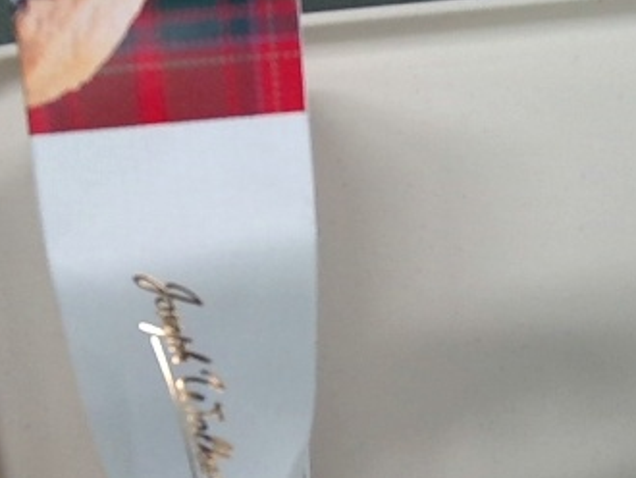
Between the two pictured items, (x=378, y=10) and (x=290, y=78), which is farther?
(x=378, y=10)

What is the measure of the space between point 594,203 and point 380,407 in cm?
8.5

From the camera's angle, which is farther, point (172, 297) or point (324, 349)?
point (324, 349)

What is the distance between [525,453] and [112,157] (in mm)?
167

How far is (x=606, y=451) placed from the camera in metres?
0.224

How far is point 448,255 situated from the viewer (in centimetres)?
21.6

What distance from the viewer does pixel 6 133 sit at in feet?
0.650

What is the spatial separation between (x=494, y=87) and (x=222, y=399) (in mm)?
145

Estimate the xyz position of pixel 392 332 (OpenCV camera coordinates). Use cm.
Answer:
(2.1, 2.7, 21.4)

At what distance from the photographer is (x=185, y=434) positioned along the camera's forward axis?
103mm

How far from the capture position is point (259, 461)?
10.4cm

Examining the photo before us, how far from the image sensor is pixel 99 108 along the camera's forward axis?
0.101 metres

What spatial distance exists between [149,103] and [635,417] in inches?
7.33

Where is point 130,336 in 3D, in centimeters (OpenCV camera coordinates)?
(-2.6, 1.4, 10.2)

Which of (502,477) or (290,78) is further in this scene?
(502,477)

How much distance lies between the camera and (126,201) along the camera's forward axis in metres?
0.102

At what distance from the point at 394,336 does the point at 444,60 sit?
7.8 centimetres

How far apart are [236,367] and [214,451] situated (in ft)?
0.041

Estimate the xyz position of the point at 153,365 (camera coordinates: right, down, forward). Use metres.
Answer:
(-0.023, 0.018, 0.102)

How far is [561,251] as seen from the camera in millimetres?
221

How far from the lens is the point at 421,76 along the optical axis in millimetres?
214
